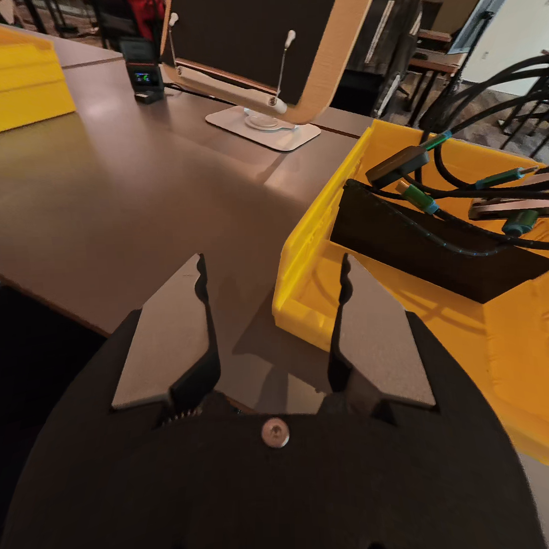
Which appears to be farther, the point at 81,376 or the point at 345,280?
the point at 345,280

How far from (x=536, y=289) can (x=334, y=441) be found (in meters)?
0.274

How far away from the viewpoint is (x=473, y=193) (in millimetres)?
233

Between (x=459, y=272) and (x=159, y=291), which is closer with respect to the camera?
(x=159, y=291)

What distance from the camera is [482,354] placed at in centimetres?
21.8

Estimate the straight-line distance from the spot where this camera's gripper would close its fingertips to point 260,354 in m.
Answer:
0.098

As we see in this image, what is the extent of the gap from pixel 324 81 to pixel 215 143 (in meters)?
0.220

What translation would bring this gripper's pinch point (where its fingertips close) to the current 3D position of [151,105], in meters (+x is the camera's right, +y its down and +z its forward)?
(-0.285, -0.377, 0.381)

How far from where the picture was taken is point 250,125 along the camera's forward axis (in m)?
0.497

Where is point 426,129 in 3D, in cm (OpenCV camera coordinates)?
(18.7, -17.8, 28.4)

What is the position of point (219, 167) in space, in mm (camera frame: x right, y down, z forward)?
(-93, -183, 393)

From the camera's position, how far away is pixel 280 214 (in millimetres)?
327

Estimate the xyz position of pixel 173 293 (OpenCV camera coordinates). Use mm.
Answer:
(-43, 8, 97)

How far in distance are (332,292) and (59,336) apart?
0.363 meters

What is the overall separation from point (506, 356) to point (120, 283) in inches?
14.37

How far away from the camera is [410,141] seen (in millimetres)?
304

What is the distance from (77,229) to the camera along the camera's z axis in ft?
0.898

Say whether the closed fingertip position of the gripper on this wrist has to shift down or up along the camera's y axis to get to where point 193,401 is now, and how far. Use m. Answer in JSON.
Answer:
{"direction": "down", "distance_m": 0.052}

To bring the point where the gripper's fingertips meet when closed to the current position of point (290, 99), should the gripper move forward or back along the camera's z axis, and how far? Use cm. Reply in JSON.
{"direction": "forward", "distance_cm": 20.1}

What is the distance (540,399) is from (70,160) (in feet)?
1.990

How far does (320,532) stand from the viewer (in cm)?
3.8

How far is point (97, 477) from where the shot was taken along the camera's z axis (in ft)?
0.152

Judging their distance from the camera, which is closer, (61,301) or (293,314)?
(293,314)

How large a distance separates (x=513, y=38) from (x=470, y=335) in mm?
7201

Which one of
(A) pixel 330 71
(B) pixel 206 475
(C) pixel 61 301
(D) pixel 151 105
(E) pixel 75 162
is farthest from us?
(D) pixel 151 105

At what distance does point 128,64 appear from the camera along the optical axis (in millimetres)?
537

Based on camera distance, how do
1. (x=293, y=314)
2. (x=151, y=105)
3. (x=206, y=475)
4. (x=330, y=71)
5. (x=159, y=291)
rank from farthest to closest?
(x=151, y=105) → (x=330, y=71) → (x=293, y=314) → (x=159, y=291) → (x=206, y=475)
